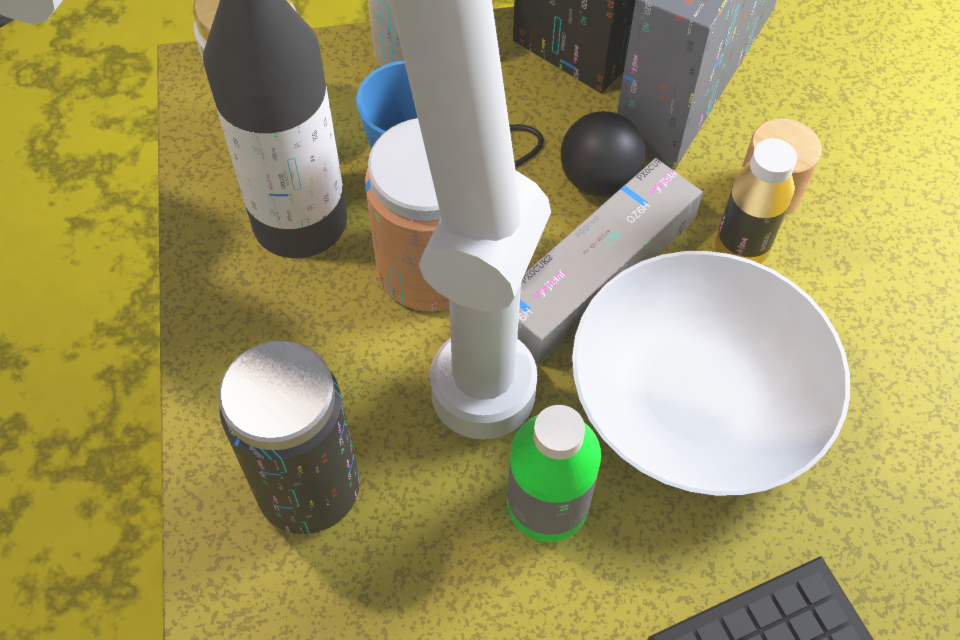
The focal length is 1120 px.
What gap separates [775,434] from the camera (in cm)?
79.2

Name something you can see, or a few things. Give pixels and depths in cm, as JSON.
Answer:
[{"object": "bowl", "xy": [711, 373], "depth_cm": 82.2}]

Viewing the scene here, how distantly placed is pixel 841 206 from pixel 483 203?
1.416 feet

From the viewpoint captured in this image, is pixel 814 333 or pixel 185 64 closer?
pixel 814 333

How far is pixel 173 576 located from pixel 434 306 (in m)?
0.27

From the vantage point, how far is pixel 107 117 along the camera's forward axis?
185.2 centimetres

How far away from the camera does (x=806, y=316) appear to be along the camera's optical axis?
2.667 feet

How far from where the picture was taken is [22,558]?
1.47 meters

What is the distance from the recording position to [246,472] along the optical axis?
2.269ft

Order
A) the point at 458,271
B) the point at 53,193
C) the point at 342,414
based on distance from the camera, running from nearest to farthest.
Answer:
the point at 458,271 → the point at 342,414 → the point at 53,193

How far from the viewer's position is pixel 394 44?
930 millimetres

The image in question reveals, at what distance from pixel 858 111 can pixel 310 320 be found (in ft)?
1.62

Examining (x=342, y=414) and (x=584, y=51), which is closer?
(x=342, y=414)

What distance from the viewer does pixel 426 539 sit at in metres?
0.76

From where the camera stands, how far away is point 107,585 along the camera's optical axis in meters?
1.46

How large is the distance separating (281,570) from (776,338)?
39.0 centimetres

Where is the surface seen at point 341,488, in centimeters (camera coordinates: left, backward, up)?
(9.0, -72.7, -10.9)

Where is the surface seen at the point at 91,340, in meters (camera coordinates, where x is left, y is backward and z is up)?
(0.567, -1.639, -0.030)
